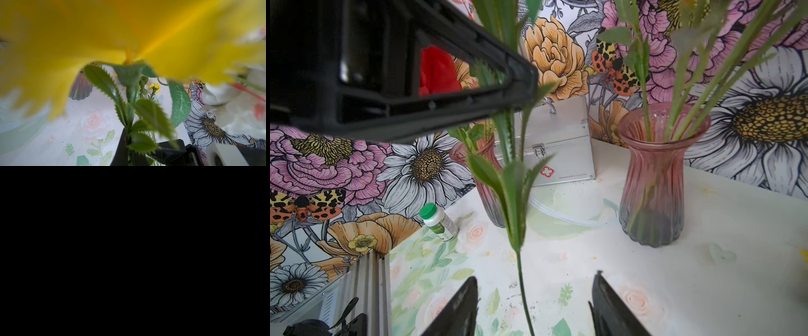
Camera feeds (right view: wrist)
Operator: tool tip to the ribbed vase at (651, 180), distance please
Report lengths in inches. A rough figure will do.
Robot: 9
